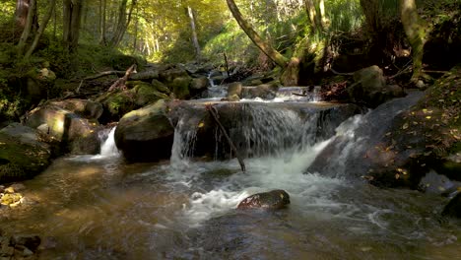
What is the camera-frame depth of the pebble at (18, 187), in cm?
585.5
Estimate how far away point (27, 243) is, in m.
3.628
